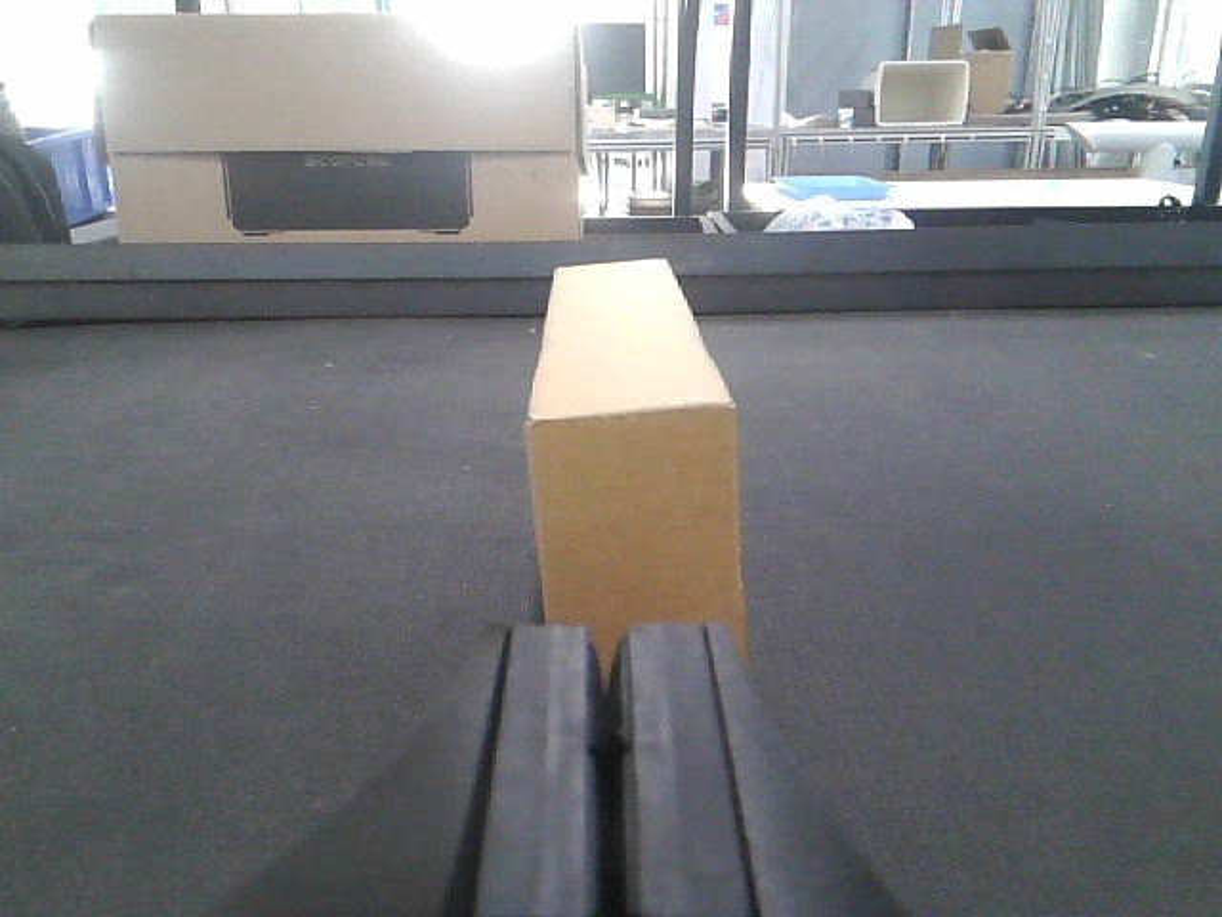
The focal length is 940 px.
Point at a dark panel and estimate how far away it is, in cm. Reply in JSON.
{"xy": [348, 193], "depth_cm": 98.5}
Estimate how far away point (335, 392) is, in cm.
76.2
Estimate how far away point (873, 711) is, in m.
0.370
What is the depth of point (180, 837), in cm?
31.6
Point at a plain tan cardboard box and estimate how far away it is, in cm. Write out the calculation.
Position in the image: (631, 449)
Endpoints: (529, 475), (738, 459)
Apparent size = √((738 - 529)² + (475 - 459)²) = 210 px
Actual size ≈ 5.4 cm
Distance = focal length × actual size / apparent size = 940 × 5.4 / 210 = 24.2 cm
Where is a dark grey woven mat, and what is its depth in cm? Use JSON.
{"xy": [231, 575], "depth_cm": 48.3}
